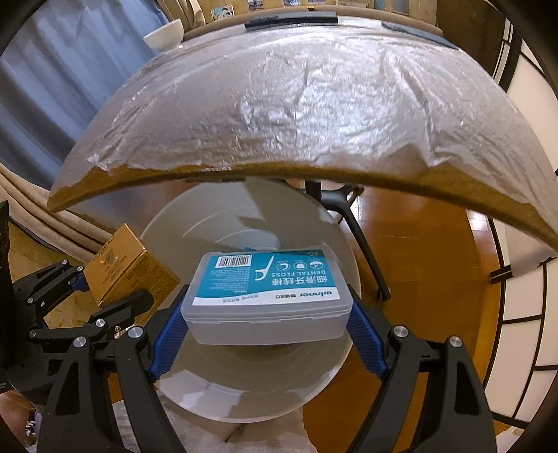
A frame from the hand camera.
pixel <379, 345> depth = 6.4 centimeters.
pixel <207, 88> camera range = 16.4 centimeters.
measured distance pixel <397, 244> to pixel <379, 345> = 99.9 centimeters.
which nearer pixel <397, 244> vs pixel <99, 290> = Pixel <99, 290>.
line length pixel <207, 88> to pixel <99, 290> = 19.5 centimeters.
more remote of pixel <230, 318> and pixel <374, 82> = Pixel <374, 82>.
